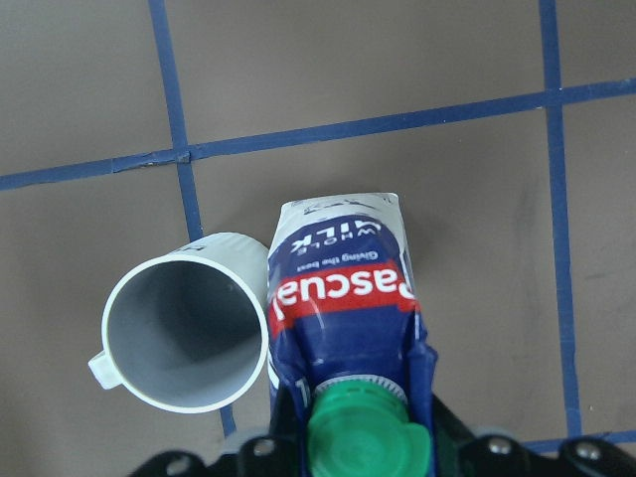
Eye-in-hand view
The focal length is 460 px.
Depth reading at point (515, 422)? No need to be exact. Reply in plain English.

Looks like 325 millimeters.

Find the distance between point (589, 398) and point (79, 113). No need to be exact. Reply in plain English.

Straight line: 400 millimeters.

How far away from the viewer does point (495, 79) sit? No need to be exact. Reply in plain English.

290 millimeters from the camera.

How much distance separates the camera from point (392, 393)? No need to be exact. Reply in plain English.

It's about 130 millimeters away.

Measure how far point (295, 267) and point (515, 422) are from each other. No need to be exact. Reply in plain English.

Estimated: 252 millimeters.

So how far away from us is point (79, 113) in this picture? No need to be exact. Reply in plain English.

The camera is 310 millimeters from point (79, 113).

